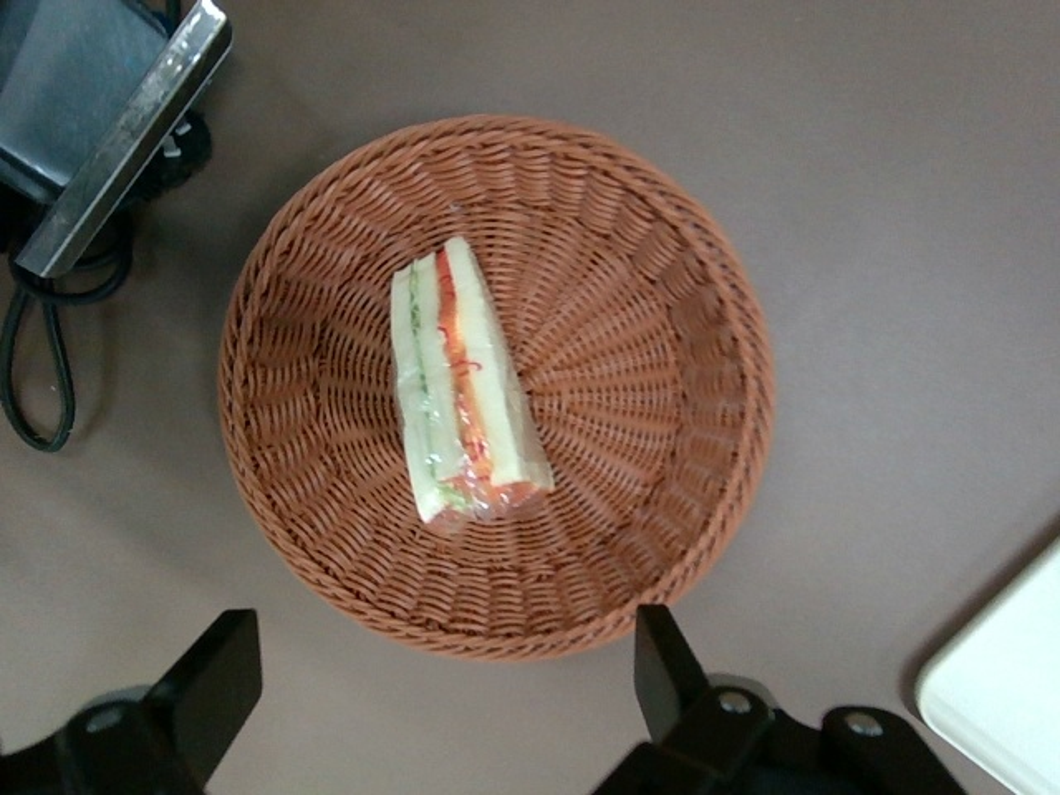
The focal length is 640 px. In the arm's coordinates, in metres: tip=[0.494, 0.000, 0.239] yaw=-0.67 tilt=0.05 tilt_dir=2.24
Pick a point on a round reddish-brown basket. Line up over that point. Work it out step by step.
Round reddish-brown basket: at (626, 307)
Where the gripper would land: (516, 490)
Offset right in the picture ≈ 0.056 m
Offset up in the picture ≈ 0.075 m
Picture right, in the arm's axes = (cos(yaw), sin(yaw)) = (cos(-0.67), sin(-0.67)) = (0.784, -0.621)
Picture up, in the arm's axes = (-sin(yaw), cos(yaw)) = (0.621, 0.784)
Move = offset right × picture right + offset up × picture up = 0.056 × (0.784, -0.621) + 0.075 × (0.621, 0.784) = (0.090, 0.024) m
Target = tip + move = (0.494, 0.000) + (0.090, 0.024) = (0.584, 0.024) m
Length of the move = √(0.090² + 0.024²) = 0.093 m
Already lined up (within 0.02 m)? 0.093 ≥ 0.02, so no
